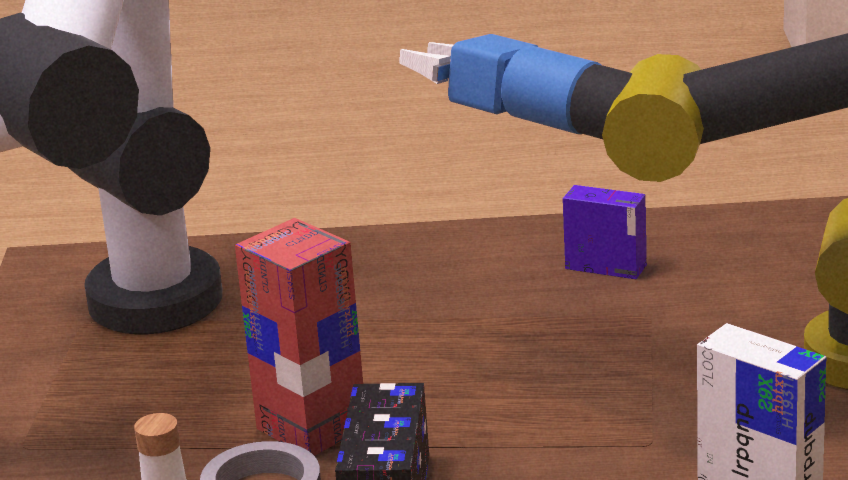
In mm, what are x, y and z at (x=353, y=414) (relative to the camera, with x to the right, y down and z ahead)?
(-59, 147, 1735)

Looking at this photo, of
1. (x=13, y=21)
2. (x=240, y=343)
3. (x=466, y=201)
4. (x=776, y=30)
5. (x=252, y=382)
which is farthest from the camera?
(x=776, y=30)

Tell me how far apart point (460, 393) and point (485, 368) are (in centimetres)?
4.9

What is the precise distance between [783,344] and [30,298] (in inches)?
34.02

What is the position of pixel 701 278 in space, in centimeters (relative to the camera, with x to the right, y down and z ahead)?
(27.8, 3.9, 206.7)

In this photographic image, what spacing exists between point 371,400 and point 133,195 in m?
0.36

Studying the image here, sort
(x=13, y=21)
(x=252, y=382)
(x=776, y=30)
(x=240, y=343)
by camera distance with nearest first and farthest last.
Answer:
(x=13, y=21), (x=252, y=382), (x=240, y=343), (x=776, y=30)

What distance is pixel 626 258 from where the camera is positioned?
2067mm

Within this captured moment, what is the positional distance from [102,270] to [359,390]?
43.1 cm

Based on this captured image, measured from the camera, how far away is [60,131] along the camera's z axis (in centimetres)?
167.1

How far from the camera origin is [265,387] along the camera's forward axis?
1.83 m

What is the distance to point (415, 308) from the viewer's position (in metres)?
2.05

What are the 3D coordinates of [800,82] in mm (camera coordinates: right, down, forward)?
(310, -130, 1697)

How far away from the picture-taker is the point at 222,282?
83.72 inches

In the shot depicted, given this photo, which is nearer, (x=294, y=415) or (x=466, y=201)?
(x=294, y=415)

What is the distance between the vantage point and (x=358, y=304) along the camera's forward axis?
2065 mm

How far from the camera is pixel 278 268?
1.74 metres

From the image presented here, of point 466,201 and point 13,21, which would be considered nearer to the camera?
point 13,21

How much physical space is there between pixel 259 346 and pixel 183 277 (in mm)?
273

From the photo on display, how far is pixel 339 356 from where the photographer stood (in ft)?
5.92

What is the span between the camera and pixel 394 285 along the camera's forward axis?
2.10 m

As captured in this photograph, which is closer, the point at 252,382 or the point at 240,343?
the point at 252,382

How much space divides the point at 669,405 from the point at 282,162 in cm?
225.4
